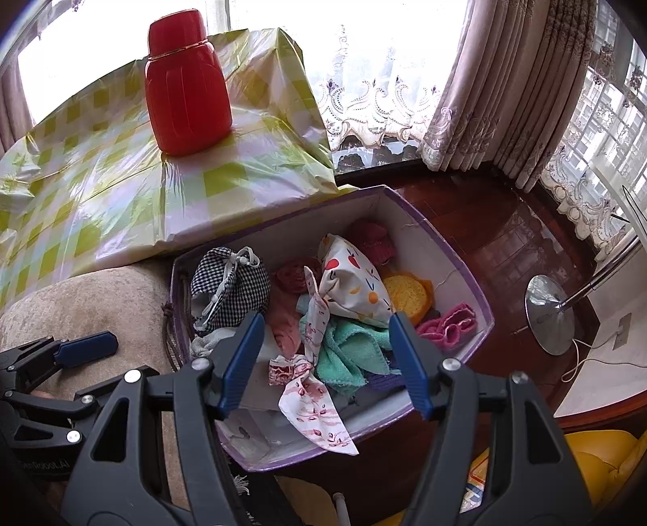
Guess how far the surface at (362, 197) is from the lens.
0.335 m or so.
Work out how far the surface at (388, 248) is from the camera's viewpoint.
Maybe 0.361 m.
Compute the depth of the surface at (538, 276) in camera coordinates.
Depth: 0.934 m.
